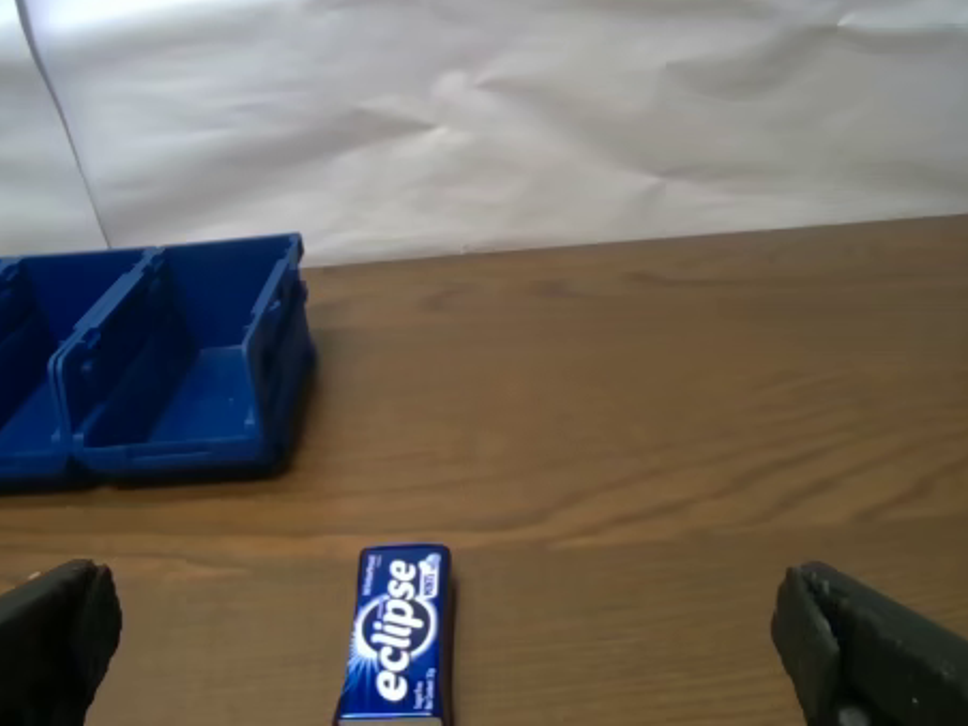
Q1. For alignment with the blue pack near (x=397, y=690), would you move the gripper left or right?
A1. Left

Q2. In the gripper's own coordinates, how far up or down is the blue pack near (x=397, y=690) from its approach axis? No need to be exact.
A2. Down: 15 cm

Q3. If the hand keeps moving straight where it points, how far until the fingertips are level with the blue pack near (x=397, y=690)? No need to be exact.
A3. 8 cm

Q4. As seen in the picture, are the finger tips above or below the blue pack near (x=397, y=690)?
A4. Above

